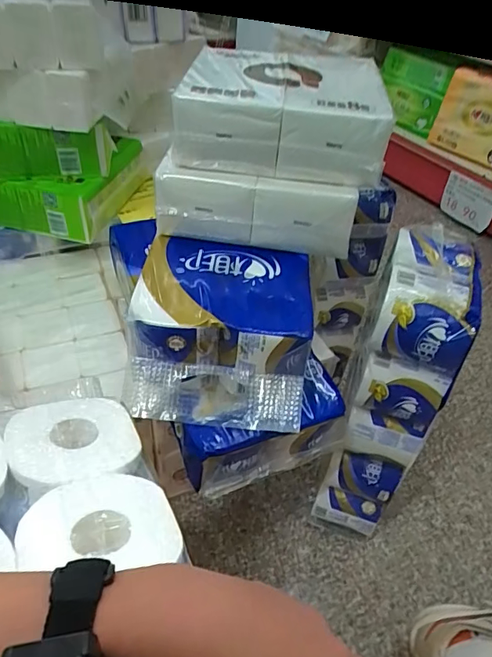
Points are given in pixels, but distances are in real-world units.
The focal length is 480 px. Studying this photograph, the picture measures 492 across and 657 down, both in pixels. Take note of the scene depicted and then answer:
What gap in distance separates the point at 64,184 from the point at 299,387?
62.8 centimetres

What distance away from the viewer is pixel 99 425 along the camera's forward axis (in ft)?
1.294

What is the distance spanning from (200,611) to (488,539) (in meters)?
0.844

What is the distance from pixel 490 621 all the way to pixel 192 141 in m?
0.698

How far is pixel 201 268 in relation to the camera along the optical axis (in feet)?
1.953

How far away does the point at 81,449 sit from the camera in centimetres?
36.9

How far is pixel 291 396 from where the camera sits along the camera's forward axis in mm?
526

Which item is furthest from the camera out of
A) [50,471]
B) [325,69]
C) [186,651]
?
[325,69]

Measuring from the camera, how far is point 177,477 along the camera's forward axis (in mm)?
832

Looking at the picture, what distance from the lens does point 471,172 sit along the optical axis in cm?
186.4

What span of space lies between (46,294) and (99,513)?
61.6 centimetres

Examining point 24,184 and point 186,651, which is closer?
point 186,651

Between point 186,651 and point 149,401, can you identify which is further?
point 149,401

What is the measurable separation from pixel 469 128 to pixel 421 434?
5.545 ft

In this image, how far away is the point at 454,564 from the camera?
0.822 meters

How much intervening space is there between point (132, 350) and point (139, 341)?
0.062ft

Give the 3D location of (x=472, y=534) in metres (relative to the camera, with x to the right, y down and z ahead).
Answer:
(0.415, 0.376, 0.870)

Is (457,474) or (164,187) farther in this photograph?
(457,474)

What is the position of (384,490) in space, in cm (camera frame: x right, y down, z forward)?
(21.3, 25.0, 73.4)

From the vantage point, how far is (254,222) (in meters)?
0.605

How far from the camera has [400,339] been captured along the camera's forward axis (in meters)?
0.563

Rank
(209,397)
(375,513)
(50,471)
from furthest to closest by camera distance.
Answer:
(375,513) → (209,397) → (50,471)

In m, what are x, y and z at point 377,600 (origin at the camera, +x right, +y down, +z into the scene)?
(0.211, 0.437, 0.765)
